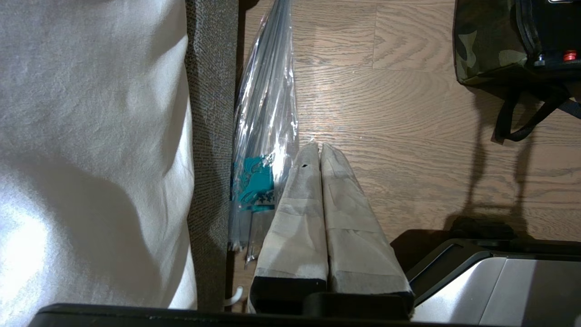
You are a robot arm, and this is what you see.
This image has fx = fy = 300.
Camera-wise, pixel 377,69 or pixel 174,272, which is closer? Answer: Going with pixel 174,272.
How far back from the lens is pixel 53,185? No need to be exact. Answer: 132 millimetres from the camera.
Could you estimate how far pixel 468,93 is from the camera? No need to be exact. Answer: I'd say 598 millimetres.
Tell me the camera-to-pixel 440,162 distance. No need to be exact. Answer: Depth: 609 millimetres.
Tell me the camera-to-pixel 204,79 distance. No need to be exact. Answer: Around 328 millimetres.
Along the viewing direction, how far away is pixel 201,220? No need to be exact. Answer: The camera is 346 millimetres from pixel 201,220.
